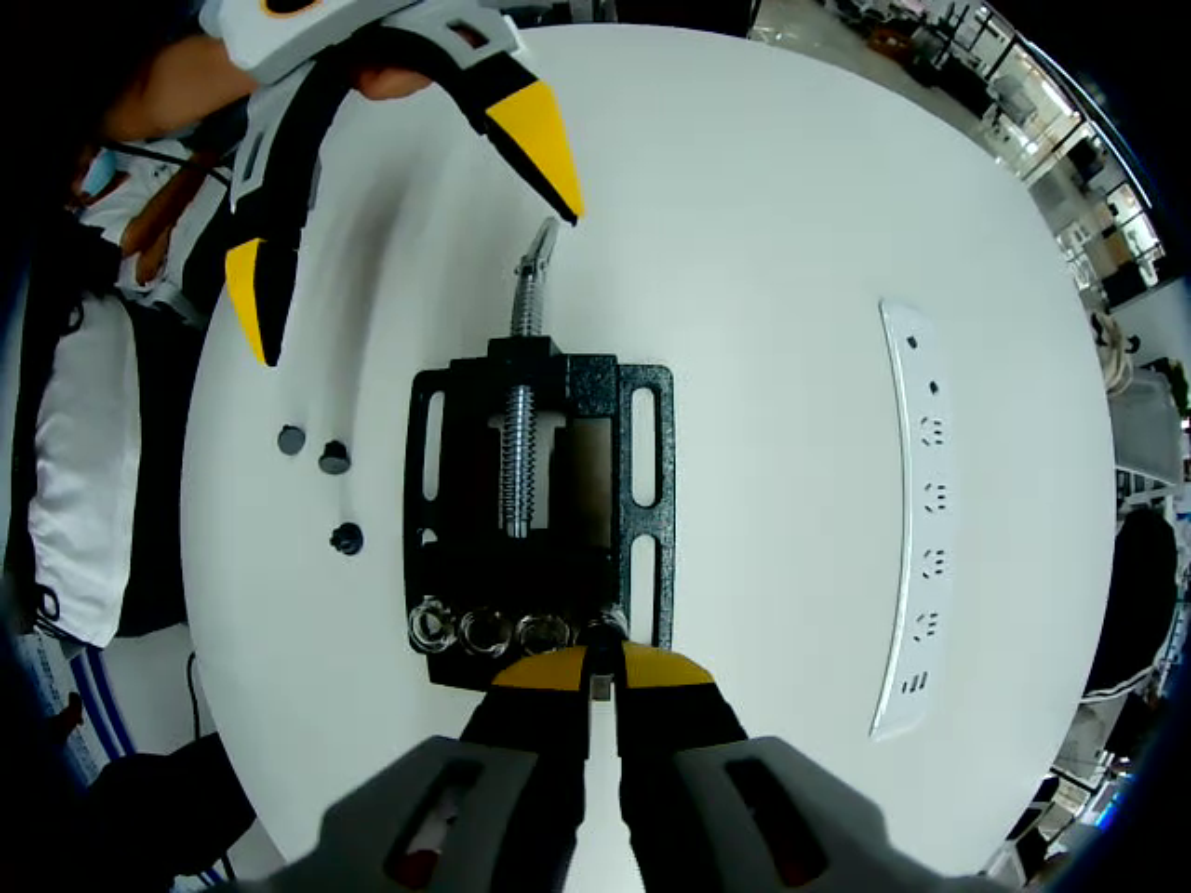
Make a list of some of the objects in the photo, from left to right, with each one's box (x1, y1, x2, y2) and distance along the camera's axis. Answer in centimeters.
small black cap: [277, 424, 305, 456], 18.9 cm
small black cap: [318, 441, 352, 474], 18.3 cm
small black cap: [329, 523, 365, 556], 18.2 cm
white power strip: [871, 301, 958, 739], 17.6 cm

